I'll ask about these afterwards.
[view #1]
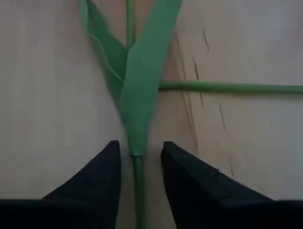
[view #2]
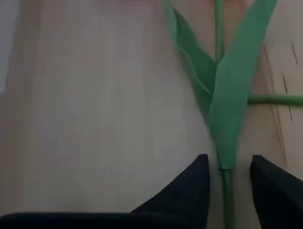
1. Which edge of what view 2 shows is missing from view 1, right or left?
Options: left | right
left
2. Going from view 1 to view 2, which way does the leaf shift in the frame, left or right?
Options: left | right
right
